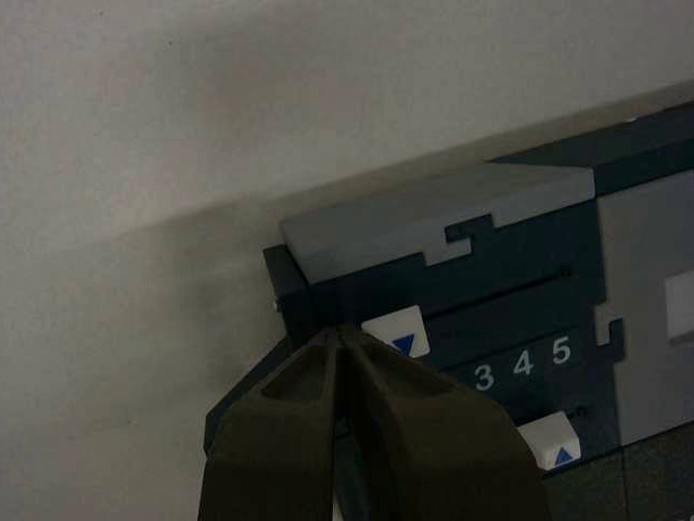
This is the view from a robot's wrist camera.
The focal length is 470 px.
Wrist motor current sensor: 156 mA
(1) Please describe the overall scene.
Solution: A dark gripper points toward a dark panel with grey sections, white sliders and a printed number scale. The panel rests on a plain, pale surface, and the lighting is dim.
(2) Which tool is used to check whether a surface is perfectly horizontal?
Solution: A spirit level
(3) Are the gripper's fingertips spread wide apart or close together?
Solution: The gripper's fingertips are close together.
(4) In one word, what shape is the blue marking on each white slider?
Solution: Triangle
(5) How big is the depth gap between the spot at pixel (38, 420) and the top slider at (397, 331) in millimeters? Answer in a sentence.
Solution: I'd say 74 mm.
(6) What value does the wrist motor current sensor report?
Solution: 156 mA
